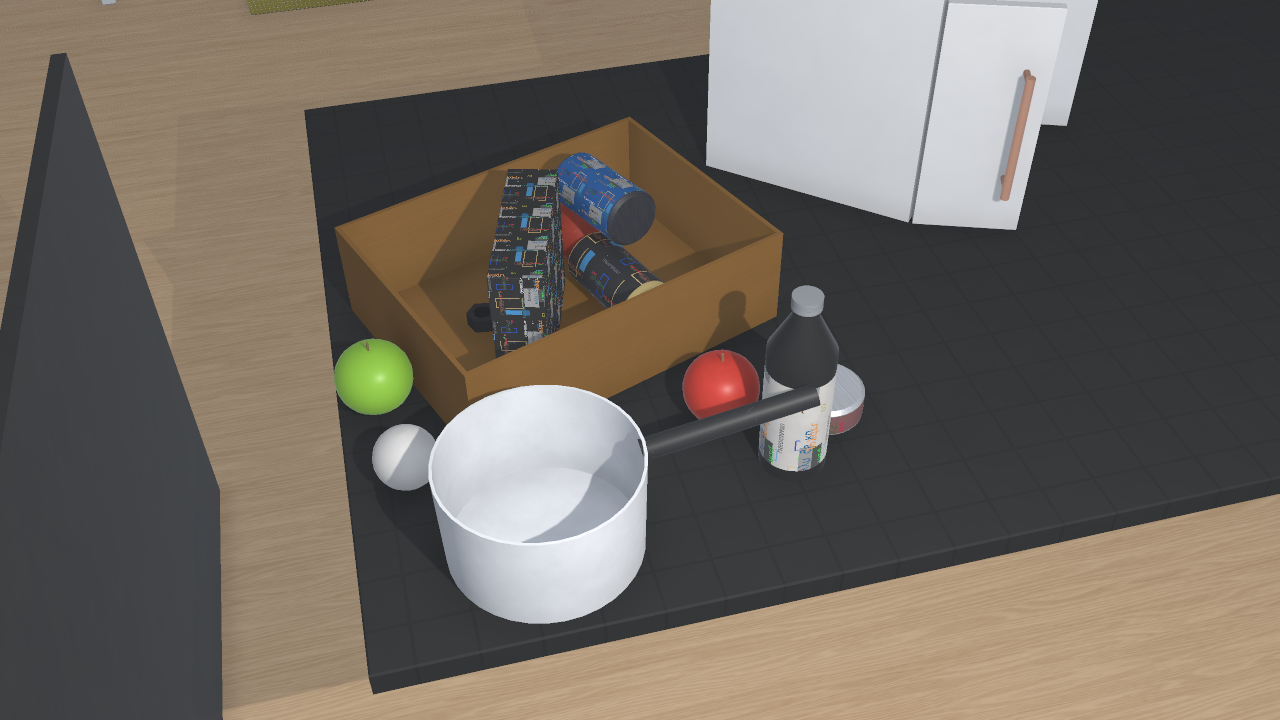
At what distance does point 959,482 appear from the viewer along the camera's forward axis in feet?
4.180

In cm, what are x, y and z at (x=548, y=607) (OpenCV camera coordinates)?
(-8.3, 22.3, 113.5)

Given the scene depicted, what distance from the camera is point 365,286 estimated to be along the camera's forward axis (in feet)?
4.575

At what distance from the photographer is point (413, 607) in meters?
1.167

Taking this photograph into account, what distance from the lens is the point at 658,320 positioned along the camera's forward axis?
1.347 meters

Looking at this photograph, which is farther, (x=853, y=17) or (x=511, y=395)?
(x=853, y=17)

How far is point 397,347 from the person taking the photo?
4.395ft

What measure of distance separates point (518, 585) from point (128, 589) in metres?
0.646

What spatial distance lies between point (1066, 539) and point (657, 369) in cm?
46.1

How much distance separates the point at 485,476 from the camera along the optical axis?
4.144ft

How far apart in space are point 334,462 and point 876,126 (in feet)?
4.126

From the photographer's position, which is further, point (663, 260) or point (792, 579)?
point (663, 260)

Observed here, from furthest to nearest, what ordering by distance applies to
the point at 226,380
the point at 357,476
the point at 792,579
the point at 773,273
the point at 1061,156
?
the point at 226,380 → the point at 1061,156 → the point at 773,273 → the point at 357,476 → the point at 792,579

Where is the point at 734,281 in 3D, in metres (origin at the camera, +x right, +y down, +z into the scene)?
(0.104, -0.086, 1.386)

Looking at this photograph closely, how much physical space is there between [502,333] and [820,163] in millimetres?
529

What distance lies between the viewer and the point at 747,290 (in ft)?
4.622

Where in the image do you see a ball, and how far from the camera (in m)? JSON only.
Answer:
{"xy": [403, 456], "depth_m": 1.229}

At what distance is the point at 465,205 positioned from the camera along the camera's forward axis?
4.891ft
